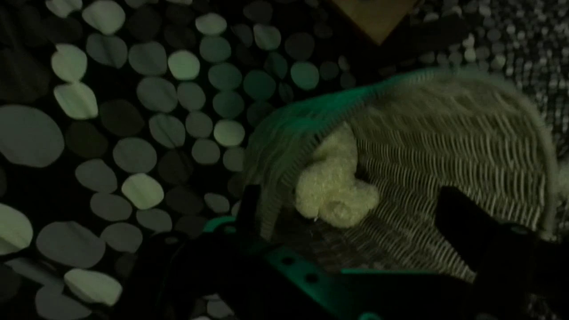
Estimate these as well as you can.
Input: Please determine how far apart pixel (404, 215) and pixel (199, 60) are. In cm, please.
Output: It comes to 33.6 centimetres.
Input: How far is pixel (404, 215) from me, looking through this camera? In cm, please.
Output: It's roughly 42.3 centimetres from the lens.
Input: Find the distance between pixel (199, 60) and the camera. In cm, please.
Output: About 42.9 centimetres.
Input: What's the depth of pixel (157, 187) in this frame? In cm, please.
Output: Somewhere near 46.9 centimetres.
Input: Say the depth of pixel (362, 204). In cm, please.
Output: It's 42.7 centimetres away.
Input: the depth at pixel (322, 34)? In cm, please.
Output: Depth: 45.2 centimetres.
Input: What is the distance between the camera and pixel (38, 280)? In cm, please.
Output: Approximately 49.2 centimetres.
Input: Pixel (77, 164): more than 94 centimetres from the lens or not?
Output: no
